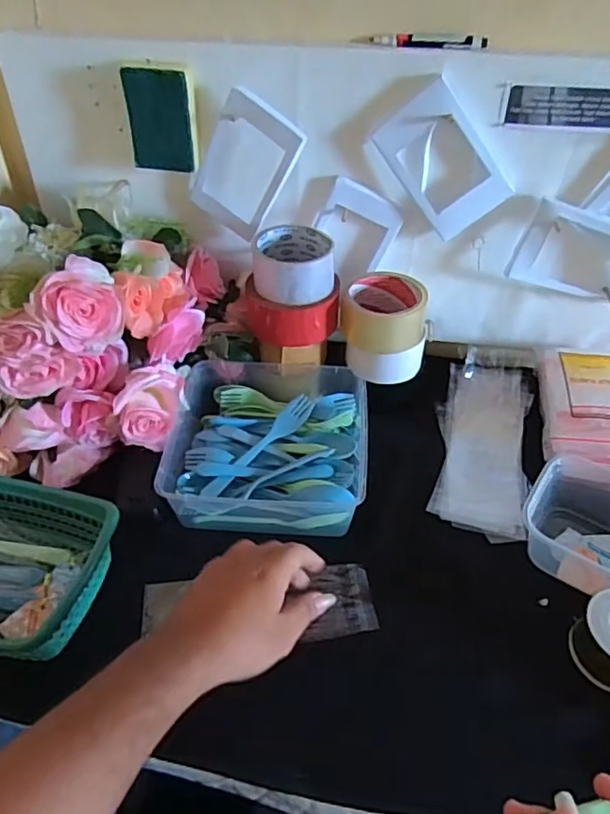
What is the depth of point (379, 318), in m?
0.62
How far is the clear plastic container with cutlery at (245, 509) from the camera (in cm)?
62.8
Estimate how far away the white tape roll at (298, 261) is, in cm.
62.6
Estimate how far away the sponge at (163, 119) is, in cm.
61.4
